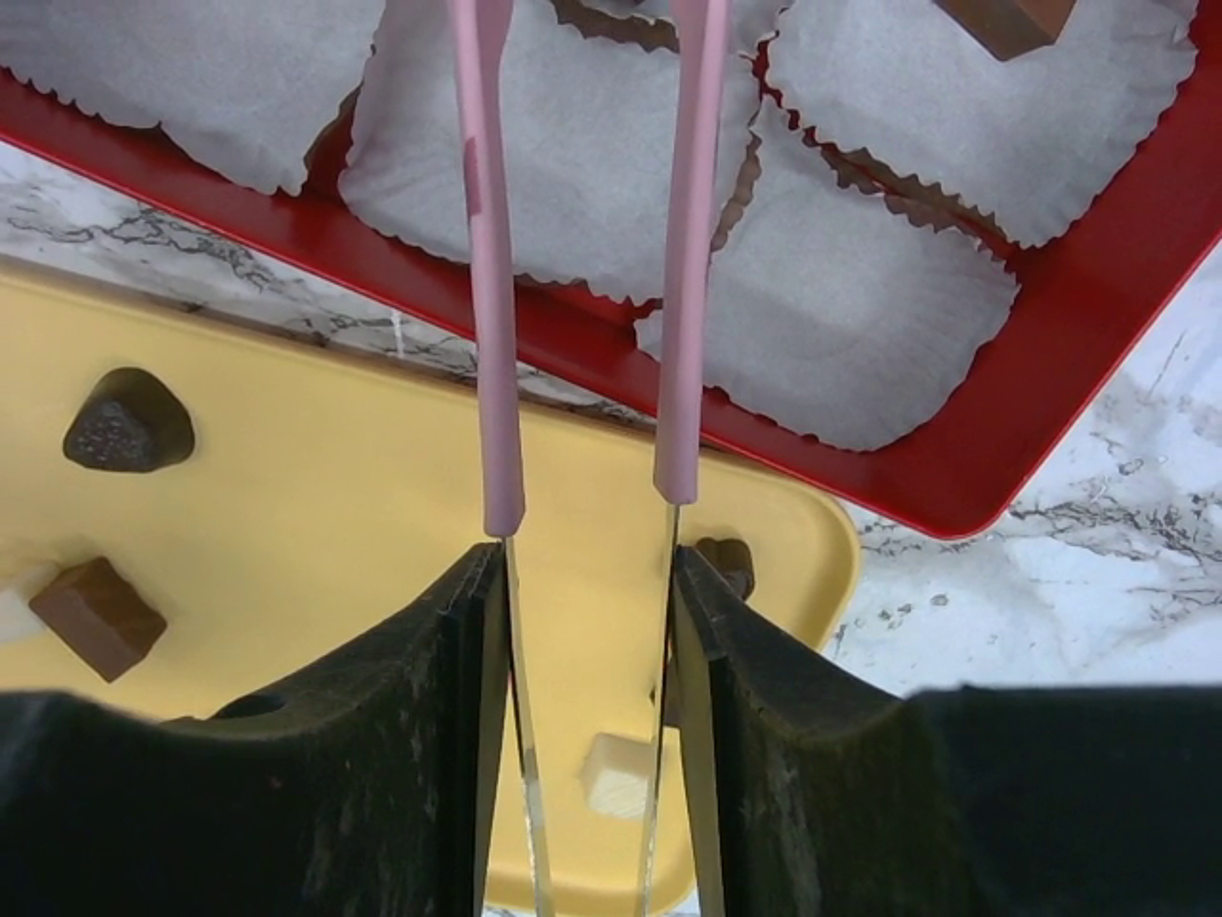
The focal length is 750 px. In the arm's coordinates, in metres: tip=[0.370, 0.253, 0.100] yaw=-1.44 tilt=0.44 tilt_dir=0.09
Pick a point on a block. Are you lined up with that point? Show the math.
Block: pixel (1007, 29)
Spot straight below the gripper: (591, 422)
Offset right in the image: about 0.096 m
Offset up in the image: about 0.098 m
Image right, in the arm's axes = (cos(yaw), sin(yaw)) = (cos(-1.44), sin(-1.44)) = (0.130, -0.991)
Image up, in the arm's axes = (-sin(yaw), cos(yaw)) = (0.991, 0.130)
Move = offset right * image right + offset up * image up = 0.096 * (0.130, -0.991) + 0.098 * (0.991, 0.130) = (0.110, -0.082) m
Target = tip + move = (0.370, 0.253) + (0.110, -0.082) = (0.480, 0.171) m
Distance to move = sqrt(0.110^2 + (-0.082)^2) = 0.137 m
Lined up (within 0.02 m)? 0.137 >= 0.02, so no
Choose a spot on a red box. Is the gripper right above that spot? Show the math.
Red box: pixel (1096, 285)
Spot straight below the gripper: (591, 422)
Offset right in the image: about 0.114 m
Offset up in the image: about 0.046 m
Image right, in the arm's axes = (cos(yaw), sin(yaw)) = (cos(-1.44), sin(-1.44)) = (0.130, -0.991)
Image up, in the arm's axes = (-sin(yaw), cos(yaw)) = (0.991, 0.130)
Move = offset right * image right + offset up * image up = 0.114 * (0.130, -0.991) + 0.046 * (0.991, 0.130) = (0.060, -0.107) m
Target = tip + move = (0.370, 0.253) + (0.060, -0.107) = (0.430, 0.146) m
Distance to move = sqrt(0.060^2 + (-0.107)^2) = 0.123 m
Lined up (within 0.02 m)? 0.123 >= 0.02, so no
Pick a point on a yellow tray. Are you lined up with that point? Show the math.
Yellow tray: pixel (325, 497)
Spot straight below the gripper: (591, 422)
Offset right in the image: about -0.084 m
Offset up in the image: about -0.025 m
Image right, in the arm's axes = (cos(yaw), sin(yaw)) = (cos(-1.44), sin(-1.44)) = (0.130, -0.991)
Image up, in the arm's axes = (-sin(yaw), cos(yaw)) = (0.991, 0.130)
Move = offset right * image right + offset up * image up = -0.084 * (0.130, -0.991) + (-0.025) * (0.991, 0.130) = (-0.036, 0.080) m
Target = tip + move = (0.370, 0.253) + (-0.036, 0.080) = (0.334, 0.333) m
Distance to move = sqrt((-0.036)^2 + 0.080^2) = 0.088 m
Lined up (within 0.02 m)? 0.088 >= 0.02, so no
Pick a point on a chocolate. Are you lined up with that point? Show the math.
Chocolate: pixel (90, 606)
Spot straight below the gripper: (591, 422)
Offset right in the image: about -0.156 m
Offset up in the image: about -0.053 m
Image right, in the arm's axes = (cos(yaw), sin(yaw)) = (cos(-1.44), sin(-1.44)) = (0.130, -0.991)
Image up, in the arm's axes = (-sin(yaw), cos(yaw)) = (0.991, 0.130)
Move = offset right * image right + offset up * image up = -0.156 * (0.130, -0.991) + (-0.053) * (0.991, 0.130) = (-0.073, 0.148) m
Target = tip + move = (0.370, 0.253) + (-0.073, 0.148) = (0.297, 0.401) m
Distance to move = sqrt((-0.073)^2 + 0.148^2) = 0.165 m
Lined up (within 0.02 m)? 0.165 >= 0.02, so no
